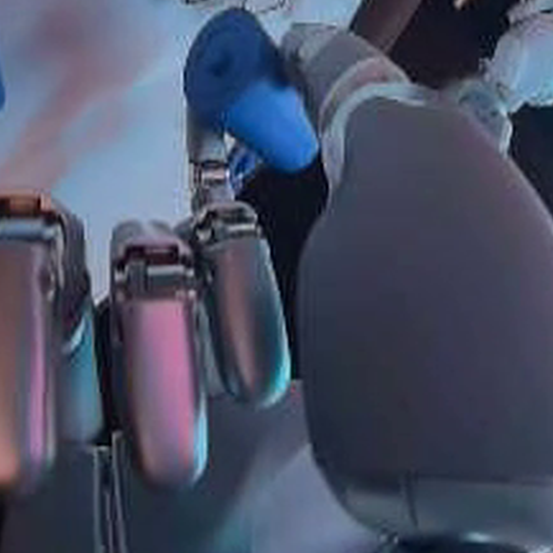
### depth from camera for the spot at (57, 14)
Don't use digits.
nine centimetres

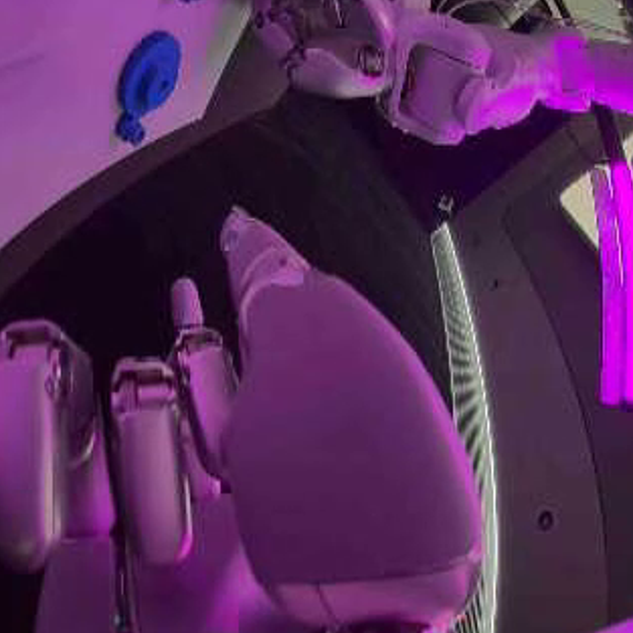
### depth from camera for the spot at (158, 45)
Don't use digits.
fourteen centimetres

